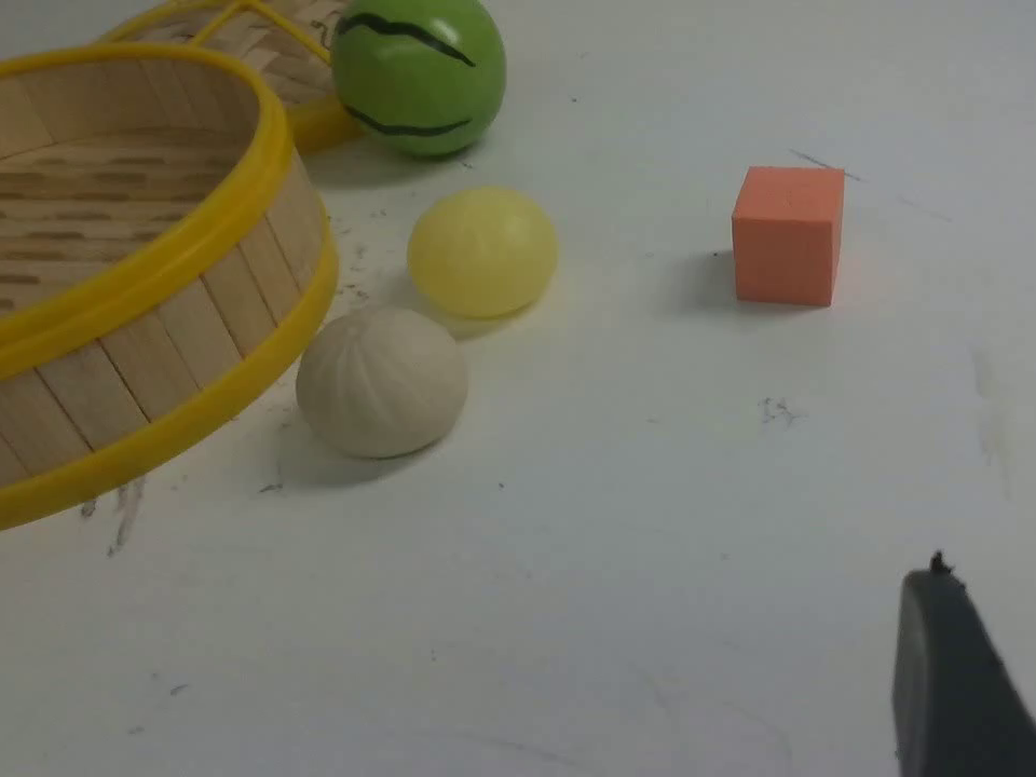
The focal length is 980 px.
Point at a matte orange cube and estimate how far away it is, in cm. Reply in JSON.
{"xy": [788, 214], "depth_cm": 32.8}
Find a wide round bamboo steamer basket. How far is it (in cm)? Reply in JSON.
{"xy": [145, 266], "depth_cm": 29.4}
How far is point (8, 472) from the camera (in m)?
0.300
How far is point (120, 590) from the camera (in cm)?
28.6
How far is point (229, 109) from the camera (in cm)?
40.9
